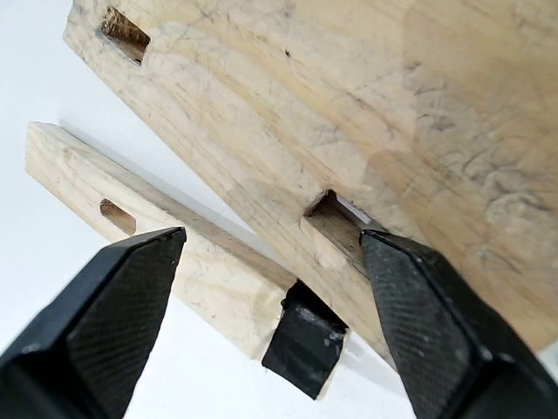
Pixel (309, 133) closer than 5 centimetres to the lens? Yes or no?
No
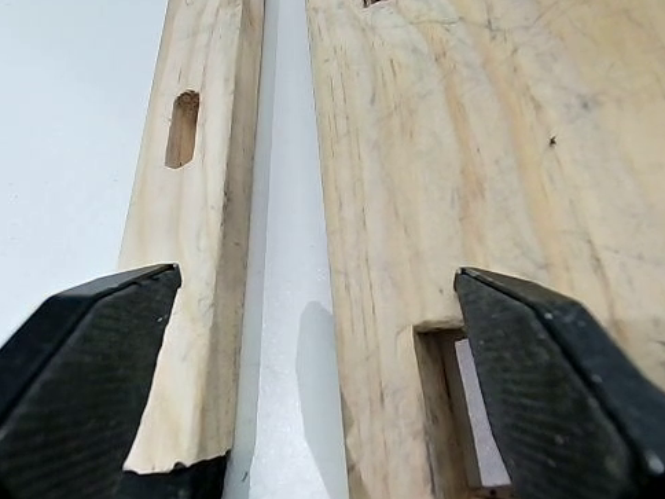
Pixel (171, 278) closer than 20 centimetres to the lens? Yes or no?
Yes
